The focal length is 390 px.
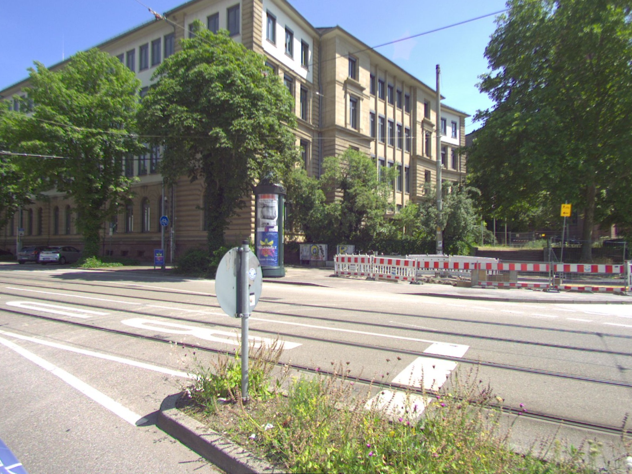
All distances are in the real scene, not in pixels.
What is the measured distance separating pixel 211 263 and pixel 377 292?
979 cm

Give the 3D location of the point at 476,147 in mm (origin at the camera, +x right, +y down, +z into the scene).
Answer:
(12203, -6689, 30876)

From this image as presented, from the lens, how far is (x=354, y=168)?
27.4 m

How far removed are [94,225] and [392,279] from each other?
20.3 metres

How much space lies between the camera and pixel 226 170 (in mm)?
21884

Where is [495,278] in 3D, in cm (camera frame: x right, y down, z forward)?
(788, 176, 1782)

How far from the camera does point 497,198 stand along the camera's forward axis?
29.2m

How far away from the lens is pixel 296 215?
90.8 feet

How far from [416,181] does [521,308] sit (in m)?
35.5

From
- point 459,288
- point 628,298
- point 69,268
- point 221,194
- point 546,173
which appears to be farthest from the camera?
point 69,268

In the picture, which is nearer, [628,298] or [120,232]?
[628,298]

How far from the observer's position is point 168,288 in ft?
46.7

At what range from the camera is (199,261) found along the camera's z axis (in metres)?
20.5

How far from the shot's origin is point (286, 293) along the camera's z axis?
13.4 metres

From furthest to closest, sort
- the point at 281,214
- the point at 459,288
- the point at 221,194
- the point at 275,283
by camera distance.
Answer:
the point at 221,194 → the point at 281,214 → the point at 275,283 → the point at 459,288

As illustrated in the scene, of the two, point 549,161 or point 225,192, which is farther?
point 549,161

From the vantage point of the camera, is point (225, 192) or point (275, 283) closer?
point (275, 283)

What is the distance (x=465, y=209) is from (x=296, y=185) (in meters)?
10.9

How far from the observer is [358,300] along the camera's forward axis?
38.4ft

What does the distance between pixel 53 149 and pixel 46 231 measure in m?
21.4

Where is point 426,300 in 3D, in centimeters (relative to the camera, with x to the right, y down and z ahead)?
(337, 188, 1226)

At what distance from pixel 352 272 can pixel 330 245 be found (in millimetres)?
6012

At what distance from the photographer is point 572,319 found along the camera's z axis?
869 cm
